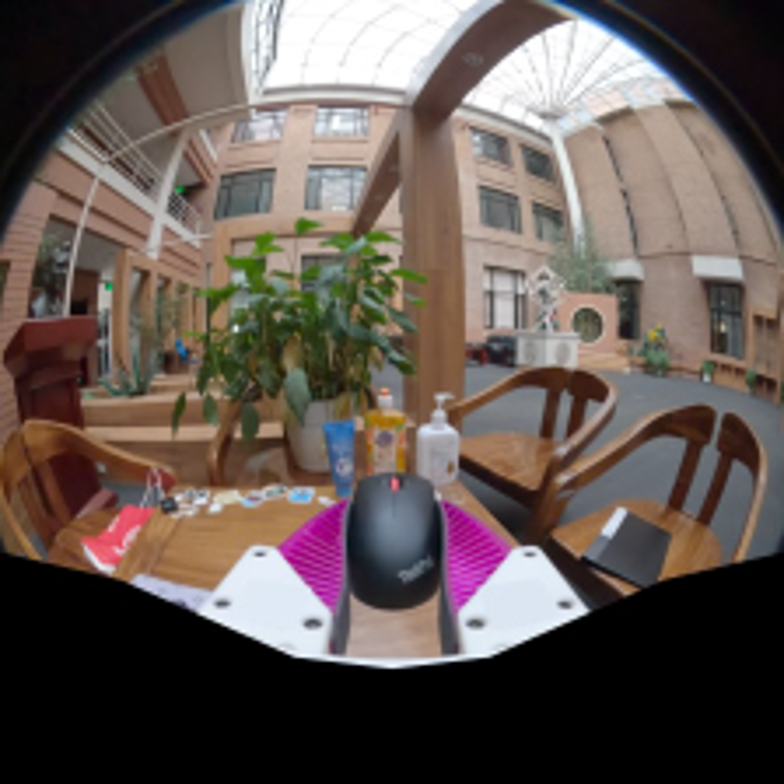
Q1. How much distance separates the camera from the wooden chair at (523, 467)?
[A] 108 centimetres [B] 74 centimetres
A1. [A] 108 centimetres

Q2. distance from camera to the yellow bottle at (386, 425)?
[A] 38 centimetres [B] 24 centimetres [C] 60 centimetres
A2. [C] 60 centimetres

